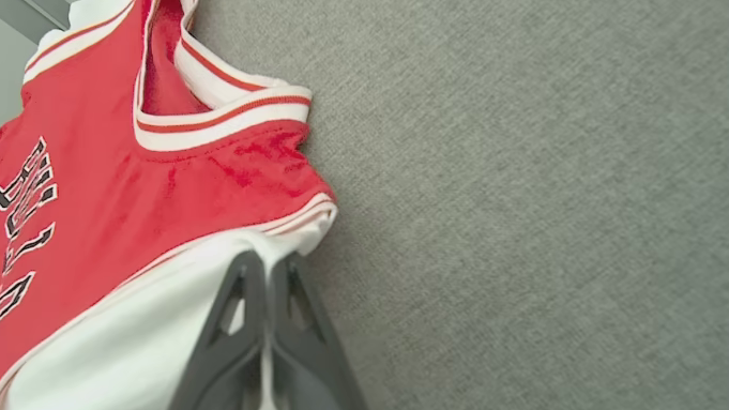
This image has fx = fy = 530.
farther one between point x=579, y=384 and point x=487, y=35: point x=487, y=35
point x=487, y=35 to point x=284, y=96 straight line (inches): 3
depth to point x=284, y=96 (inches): 8
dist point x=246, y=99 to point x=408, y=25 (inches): 3
